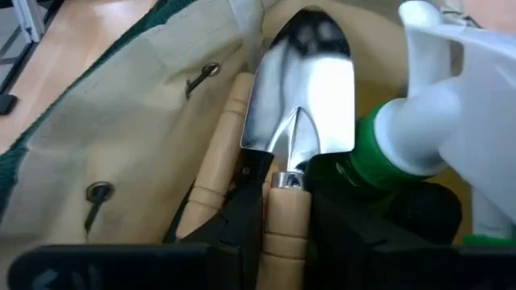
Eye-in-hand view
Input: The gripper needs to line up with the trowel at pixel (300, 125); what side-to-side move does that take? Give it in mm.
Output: Right by 6 millimeters
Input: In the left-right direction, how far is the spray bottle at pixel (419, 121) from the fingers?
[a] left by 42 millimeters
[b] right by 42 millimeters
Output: b
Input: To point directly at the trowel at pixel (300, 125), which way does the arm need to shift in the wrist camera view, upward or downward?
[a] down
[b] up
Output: b
